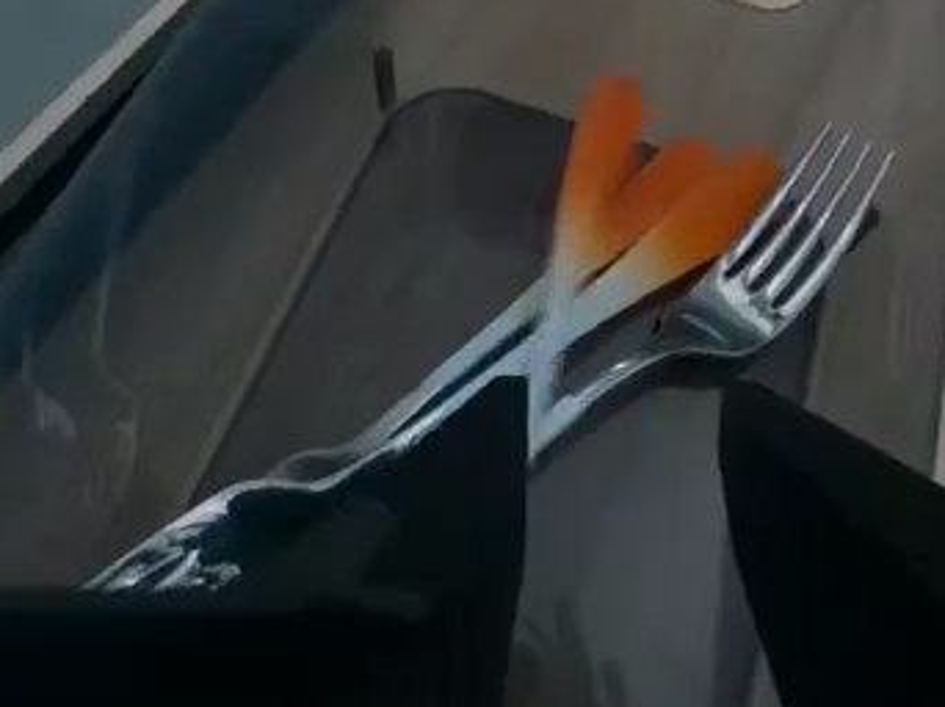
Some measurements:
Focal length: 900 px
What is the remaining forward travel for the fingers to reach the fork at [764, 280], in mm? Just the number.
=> 94
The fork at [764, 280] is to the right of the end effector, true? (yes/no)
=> Yes.
